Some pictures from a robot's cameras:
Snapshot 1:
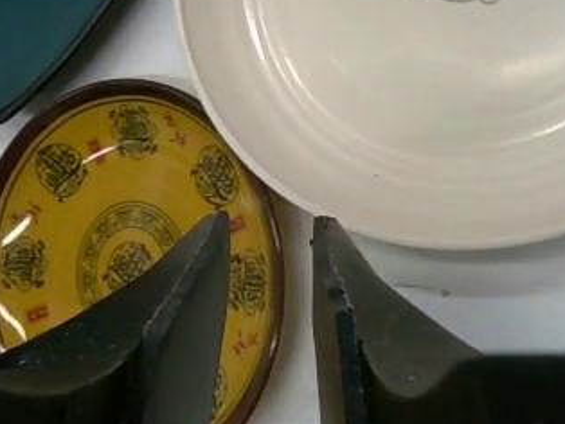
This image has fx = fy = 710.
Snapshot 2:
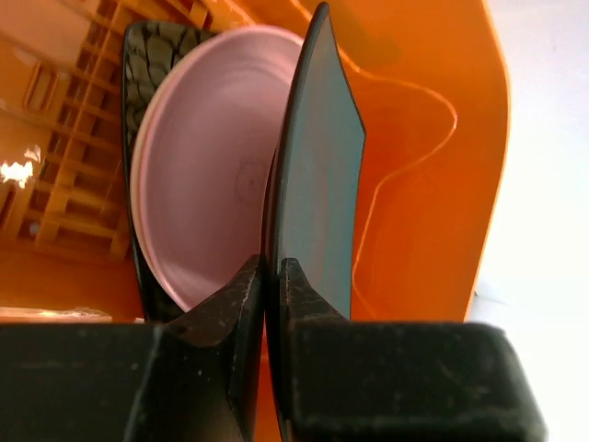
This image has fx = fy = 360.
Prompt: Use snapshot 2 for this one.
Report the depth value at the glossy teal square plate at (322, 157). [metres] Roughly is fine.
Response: The camera is separated from the glossy teal square plate at (322, 157) by 0.18m.

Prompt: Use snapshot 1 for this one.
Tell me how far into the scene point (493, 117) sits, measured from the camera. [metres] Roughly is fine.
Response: The distance between the lens and point (493, 117) is 0.21m.

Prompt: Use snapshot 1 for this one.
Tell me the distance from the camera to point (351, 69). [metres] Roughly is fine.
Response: The picture puts point (351, 69) at a depth of 0.24m.

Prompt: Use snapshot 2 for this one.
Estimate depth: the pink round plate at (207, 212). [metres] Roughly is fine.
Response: The picture puts the pink round plate at (207, 212) at a depth of 0.23m.

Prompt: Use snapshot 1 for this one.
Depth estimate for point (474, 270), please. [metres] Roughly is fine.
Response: Relative to the camera, point (474, 270) sits at a depth of 0.22m.

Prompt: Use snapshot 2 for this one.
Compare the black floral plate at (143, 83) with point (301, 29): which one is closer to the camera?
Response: In the depth comparison of the black floral plate at (143, 83) and point (301, 29), the closer one is the black floral plate at (143, 83).

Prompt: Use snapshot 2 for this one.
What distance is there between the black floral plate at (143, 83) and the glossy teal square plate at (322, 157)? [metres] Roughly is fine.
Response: The 3D distance between the black floral plate at (143, 83) and the glossy teal square plate at (322, 157) comes to 0.11m.

